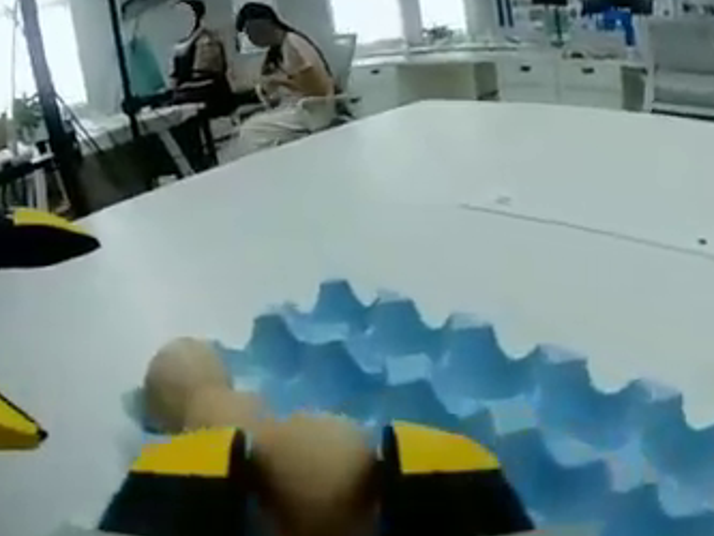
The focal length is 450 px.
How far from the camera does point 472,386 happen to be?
19.2 centimetres

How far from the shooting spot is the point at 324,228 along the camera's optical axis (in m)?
0.421

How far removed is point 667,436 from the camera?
137 millimetres

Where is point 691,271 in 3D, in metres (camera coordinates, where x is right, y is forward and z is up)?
(0.248, 0.265, -0.010)

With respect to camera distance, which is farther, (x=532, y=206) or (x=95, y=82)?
(x=95, y=82)

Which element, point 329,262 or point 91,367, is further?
point 329,262

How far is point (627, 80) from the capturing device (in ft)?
6.329

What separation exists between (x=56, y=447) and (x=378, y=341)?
183 millimetres

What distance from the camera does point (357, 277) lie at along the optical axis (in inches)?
13.03

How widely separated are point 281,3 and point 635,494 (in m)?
4.345

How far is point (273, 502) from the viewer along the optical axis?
0.101m

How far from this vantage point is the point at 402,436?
4.37 inches

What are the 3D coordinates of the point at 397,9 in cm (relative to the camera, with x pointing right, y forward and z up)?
(62.4, 538.2, 348.3)

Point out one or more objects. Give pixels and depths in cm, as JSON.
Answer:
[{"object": "blue egg tray", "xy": [526, 408], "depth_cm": 14.8}]

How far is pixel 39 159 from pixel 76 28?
4.091 meters

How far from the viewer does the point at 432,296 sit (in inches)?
11.67

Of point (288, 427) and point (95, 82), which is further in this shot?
point (95, 82)

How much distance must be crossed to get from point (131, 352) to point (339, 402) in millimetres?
158
